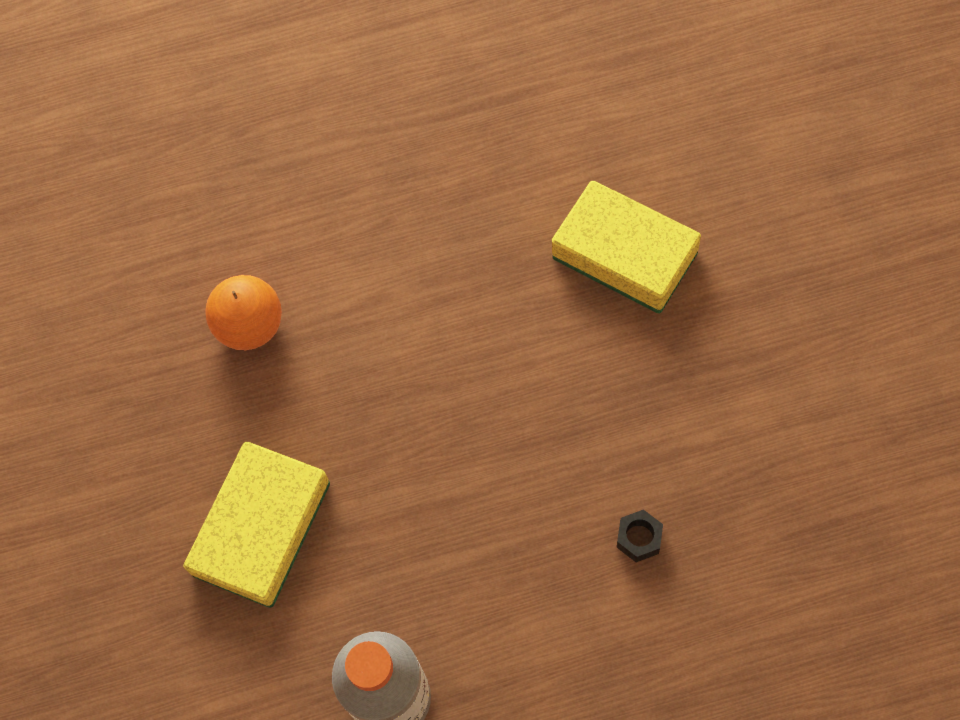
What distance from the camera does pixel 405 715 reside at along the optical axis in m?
0.95

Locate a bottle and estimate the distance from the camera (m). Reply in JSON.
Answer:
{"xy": [380, 679], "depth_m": 0.898}

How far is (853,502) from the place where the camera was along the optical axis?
1056 mm

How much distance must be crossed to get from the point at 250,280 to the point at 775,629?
0.48m

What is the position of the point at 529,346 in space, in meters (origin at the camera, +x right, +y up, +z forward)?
(0.040, 0.011, 1.122)

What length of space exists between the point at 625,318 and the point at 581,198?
0.10m

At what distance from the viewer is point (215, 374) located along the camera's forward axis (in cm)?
112.8

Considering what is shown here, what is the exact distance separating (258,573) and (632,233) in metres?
0.40

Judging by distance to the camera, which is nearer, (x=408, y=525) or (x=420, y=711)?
(x=420, y=711)

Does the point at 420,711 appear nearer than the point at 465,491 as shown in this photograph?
Yes

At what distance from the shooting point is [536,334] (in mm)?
1126

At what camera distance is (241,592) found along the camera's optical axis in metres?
1.03

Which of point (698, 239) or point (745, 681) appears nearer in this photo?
point (745, 681)

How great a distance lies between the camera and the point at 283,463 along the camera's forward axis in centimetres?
106.5

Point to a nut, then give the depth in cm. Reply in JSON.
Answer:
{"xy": [639, 521], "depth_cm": 104.8}

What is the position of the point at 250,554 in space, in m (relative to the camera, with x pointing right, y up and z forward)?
(-0.171, -0.145, 1.039)

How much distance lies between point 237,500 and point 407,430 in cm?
14.3

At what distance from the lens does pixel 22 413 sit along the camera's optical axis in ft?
3.69

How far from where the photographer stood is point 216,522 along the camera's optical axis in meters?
1.05
